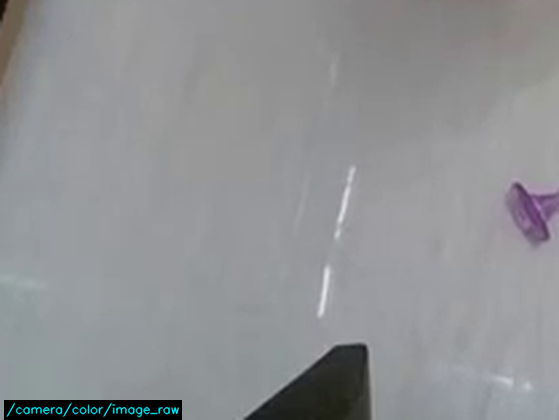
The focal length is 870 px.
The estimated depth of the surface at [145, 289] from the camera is 318 millimeters.
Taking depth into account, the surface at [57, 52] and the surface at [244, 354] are 140 millimeters apart.
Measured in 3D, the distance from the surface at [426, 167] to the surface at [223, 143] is 77 millimeters.
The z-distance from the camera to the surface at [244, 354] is 308 millimeters.
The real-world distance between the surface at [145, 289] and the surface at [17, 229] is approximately 53 millimeters.
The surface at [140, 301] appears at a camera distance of 317 millimeters.
